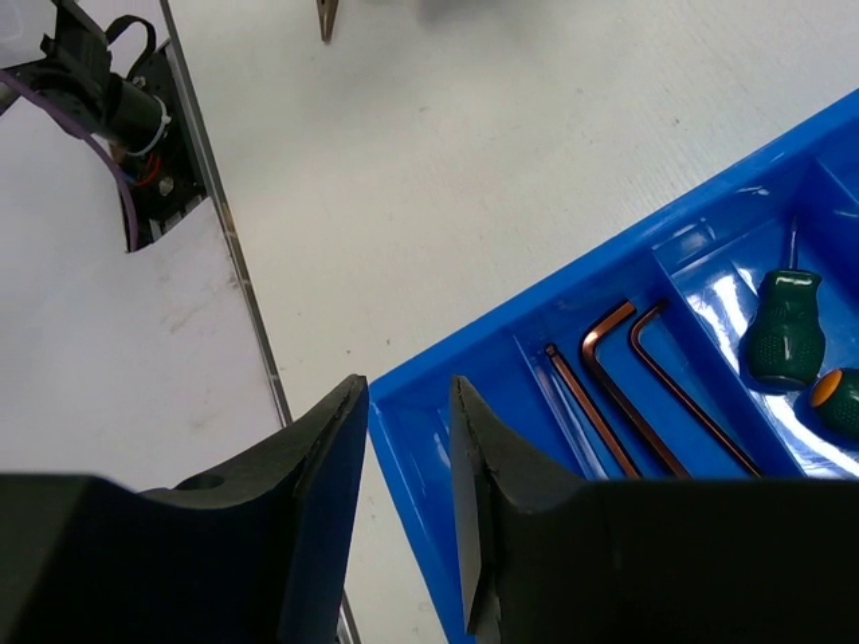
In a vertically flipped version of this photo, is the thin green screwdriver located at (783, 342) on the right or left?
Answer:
right
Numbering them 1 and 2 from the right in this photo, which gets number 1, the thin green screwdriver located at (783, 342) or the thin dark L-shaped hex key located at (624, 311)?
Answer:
the thin green screwdriver
